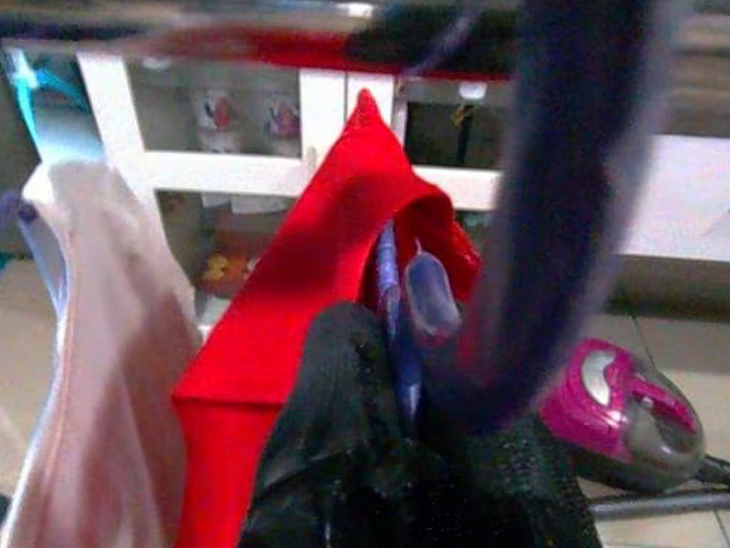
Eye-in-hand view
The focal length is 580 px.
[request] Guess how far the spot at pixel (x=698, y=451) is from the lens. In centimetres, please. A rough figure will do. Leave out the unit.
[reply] 91
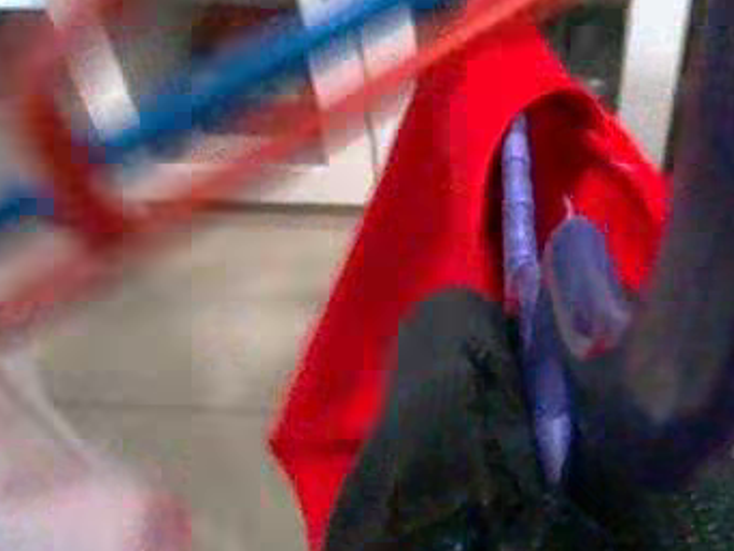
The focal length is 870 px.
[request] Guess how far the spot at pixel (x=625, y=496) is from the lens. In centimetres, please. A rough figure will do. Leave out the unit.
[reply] 6
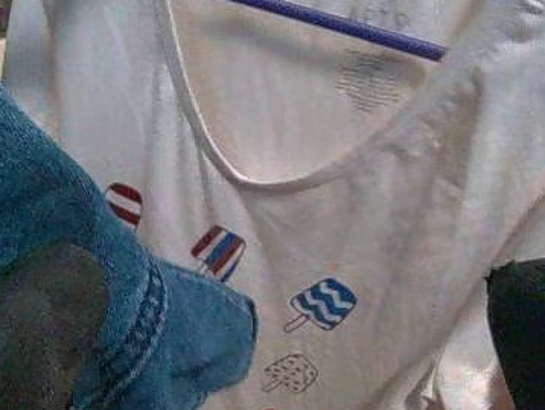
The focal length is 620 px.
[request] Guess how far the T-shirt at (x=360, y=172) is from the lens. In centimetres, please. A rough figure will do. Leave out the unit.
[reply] 34
